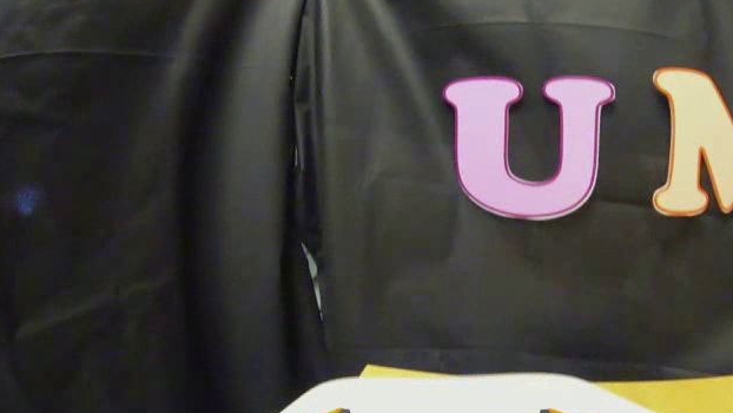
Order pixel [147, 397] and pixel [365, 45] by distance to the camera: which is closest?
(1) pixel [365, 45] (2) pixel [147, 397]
2

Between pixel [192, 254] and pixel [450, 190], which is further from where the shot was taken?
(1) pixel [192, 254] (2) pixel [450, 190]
2

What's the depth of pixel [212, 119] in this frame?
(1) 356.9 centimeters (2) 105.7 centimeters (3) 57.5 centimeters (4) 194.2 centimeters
3

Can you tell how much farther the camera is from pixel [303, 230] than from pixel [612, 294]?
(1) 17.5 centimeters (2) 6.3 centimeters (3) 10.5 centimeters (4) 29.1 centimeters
1

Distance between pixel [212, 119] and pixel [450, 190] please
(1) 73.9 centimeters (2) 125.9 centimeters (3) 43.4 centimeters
3

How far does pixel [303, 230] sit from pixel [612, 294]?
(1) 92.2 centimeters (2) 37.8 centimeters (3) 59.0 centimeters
3

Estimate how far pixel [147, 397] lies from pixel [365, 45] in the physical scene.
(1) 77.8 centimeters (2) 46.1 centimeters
1

